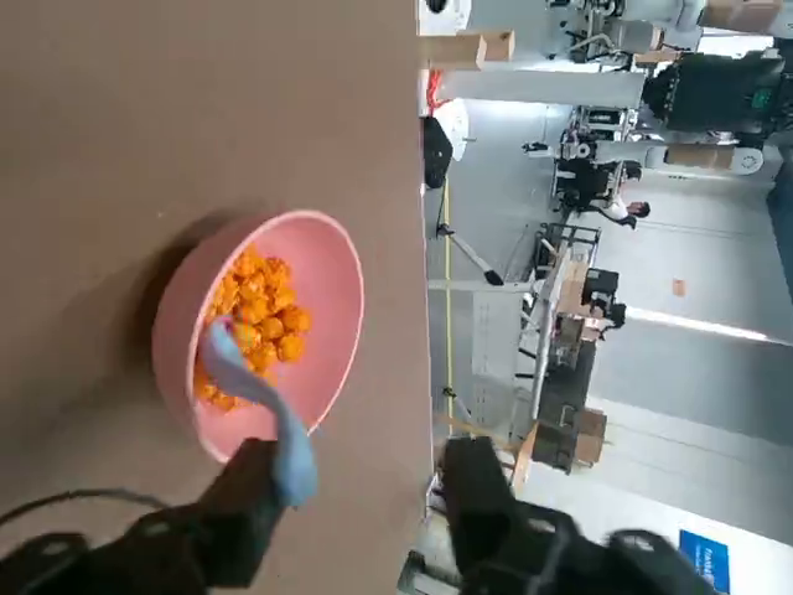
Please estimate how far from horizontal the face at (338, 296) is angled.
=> roughly 74 deg
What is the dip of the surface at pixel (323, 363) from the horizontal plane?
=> roughly 73 deg
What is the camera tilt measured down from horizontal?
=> roughly 24 deg
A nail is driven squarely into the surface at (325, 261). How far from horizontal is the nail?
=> roughly 17 deg
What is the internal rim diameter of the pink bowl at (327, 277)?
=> roughly 4.9 inches
